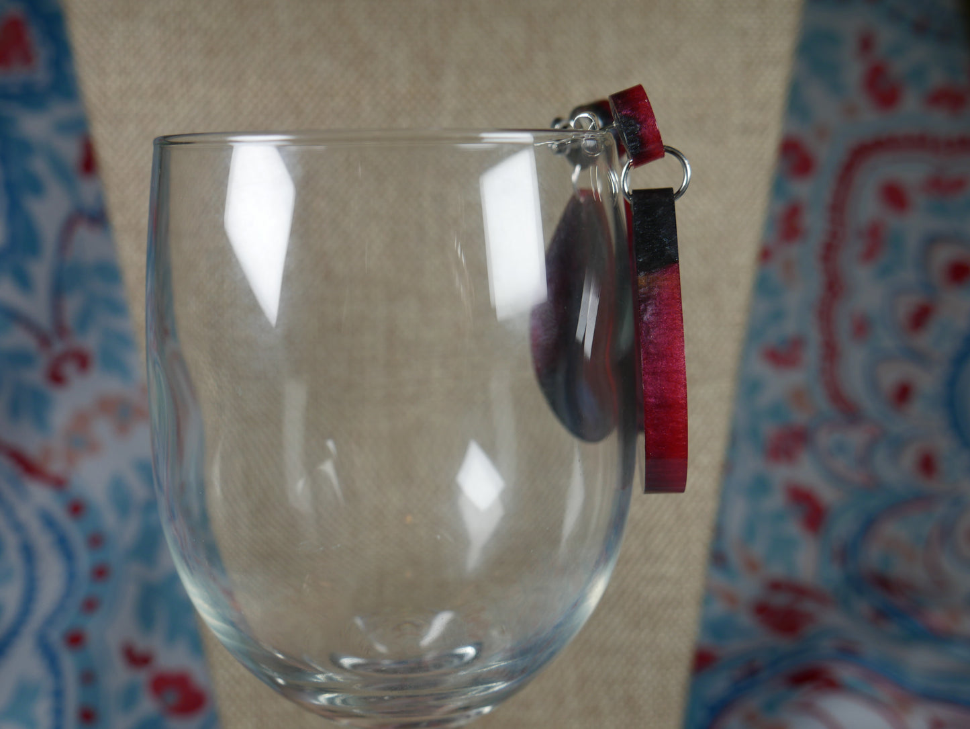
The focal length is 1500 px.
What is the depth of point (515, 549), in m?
0.212
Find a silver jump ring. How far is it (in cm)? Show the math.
Position in the image: (668, 152)
Opposite edges: (620, 181), (690, 169)
Apparent size = √((690 − 620)² + (181 − 169)²) = 71 px
True size ≈ 1.0 cm
Distance from the camera = focal length × true size / apparent size = 1500 × 1.0 / 71 = 21.1 cm
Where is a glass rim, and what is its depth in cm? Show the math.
Position in the image: (374, 136)
Opposite edges: (156, 140), (610, 136)
Apparent size = √((610 − 156)² + (140 − 136)²) = 454 px
True size ≈ 5.8 cm
Distance from the camera = focal length × true size / apparent size = 1500 × 5.8 / 454 = 19.2 cm
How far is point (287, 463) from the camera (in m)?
0.207
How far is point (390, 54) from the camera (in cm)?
26.3
